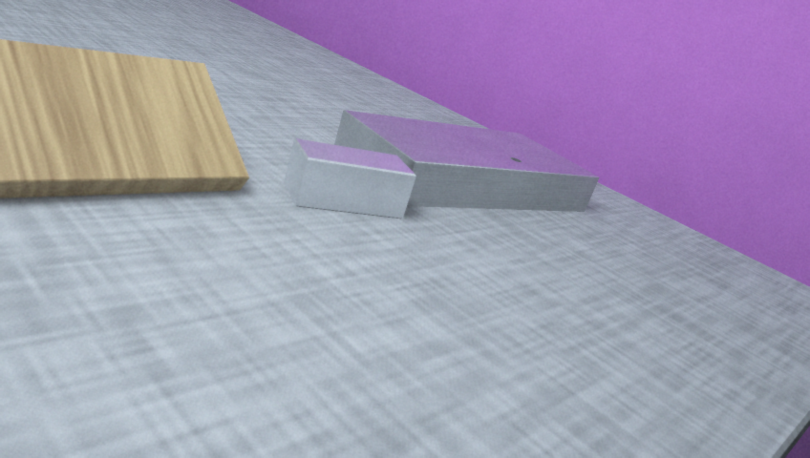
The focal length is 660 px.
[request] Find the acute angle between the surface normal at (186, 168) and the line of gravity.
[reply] 32°
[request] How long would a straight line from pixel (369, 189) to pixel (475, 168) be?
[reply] 8.1 cm
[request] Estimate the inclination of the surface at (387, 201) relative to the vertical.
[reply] 0°
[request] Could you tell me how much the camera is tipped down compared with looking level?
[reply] 22°
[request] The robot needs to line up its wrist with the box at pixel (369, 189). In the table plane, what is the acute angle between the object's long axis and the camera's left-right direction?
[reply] 22°
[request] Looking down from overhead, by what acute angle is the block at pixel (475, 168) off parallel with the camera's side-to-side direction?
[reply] 34°
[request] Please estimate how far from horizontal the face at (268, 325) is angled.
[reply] 0°
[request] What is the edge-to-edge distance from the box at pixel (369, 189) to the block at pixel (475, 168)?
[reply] 0.5 cm
